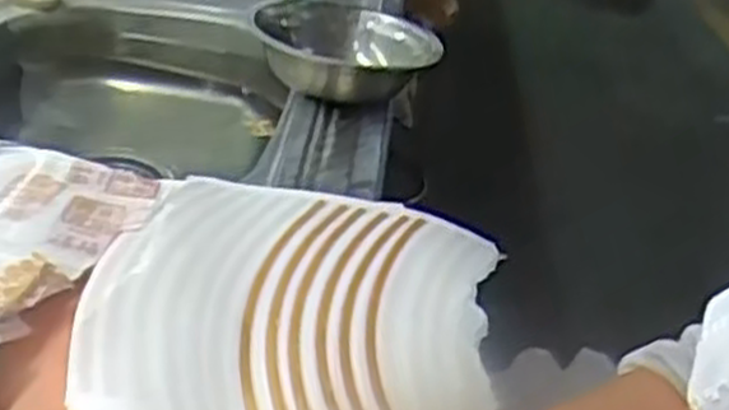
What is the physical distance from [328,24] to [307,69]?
120 mm

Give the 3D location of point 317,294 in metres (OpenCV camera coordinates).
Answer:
(-0.025, 0.049, 0.554)

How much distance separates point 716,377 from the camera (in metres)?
0.35

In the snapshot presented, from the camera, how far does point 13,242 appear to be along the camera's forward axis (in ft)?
1.81

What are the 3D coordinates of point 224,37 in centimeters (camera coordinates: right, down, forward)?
(-14.4, -17.2, 105.1)

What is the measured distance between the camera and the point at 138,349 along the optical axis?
49.2 cm

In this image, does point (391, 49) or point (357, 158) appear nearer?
point (357, 158)

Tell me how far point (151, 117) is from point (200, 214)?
0.36 m

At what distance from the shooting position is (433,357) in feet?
1.73

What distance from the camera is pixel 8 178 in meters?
0.63

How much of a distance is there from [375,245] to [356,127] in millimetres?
212

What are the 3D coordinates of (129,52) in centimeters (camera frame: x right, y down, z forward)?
(-25.1, -16.3, 108.8)

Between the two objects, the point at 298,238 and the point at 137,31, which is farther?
the point at 137,31

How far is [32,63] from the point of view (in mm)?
1034

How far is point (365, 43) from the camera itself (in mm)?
904

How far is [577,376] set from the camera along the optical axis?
3.778 ft

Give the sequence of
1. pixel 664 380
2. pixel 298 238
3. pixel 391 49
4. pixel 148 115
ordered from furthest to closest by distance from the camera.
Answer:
pixel 148 115
pixel 391 49
pixel 298 238
pixel 664 380

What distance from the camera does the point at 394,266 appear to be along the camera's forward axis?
0.59 meters

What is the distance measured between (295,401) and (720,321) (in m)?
0.20

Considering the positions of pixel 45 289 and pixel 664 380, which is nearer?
pixel 664 380

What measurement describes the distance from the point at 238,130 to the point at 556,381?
45.0cm

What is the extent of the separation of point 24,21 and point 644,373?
79.7 cm

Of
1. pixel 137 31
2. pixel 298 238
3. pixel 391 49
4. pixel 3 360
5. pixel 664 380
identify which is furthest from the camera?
pixel 137 31
